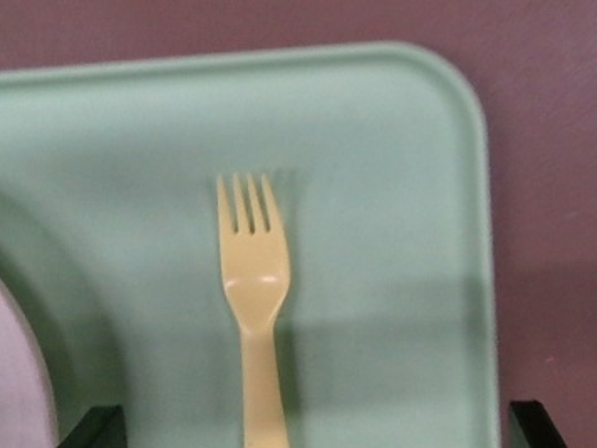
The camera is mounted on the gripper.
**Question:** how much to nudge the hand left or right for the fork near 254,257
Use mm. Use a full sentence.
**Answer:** I need to move sideways to line up with the fork near 254,257, and the move is 28 mm left.

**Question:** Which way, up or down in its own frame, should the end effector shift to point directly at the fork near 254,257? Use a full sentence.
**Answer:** In gripper coordinates, the vertical direction toward the fork near 254,257 is up.

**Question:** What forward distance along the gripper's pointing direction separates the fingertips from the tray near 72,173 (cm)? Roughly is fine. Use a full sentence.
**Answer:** To be level with the tray near 72,173, the gripper must still advance 8 cm.

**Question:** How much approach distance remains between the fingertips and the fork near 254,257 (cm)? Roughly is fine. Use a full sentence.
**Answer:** The forward offset of the fork near 254,257 from the gripper's fingertips along the approach axis is 8 cm.

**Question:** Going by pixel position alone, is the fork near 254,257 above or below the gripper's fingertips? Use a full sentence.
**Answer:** In the picture, the fork near 254,257 is above the gripper's fingertips.

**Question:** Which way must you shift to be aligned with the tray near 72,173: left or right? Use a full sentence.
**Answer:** To line up with the tray near 72,173, the gripper must shift left.

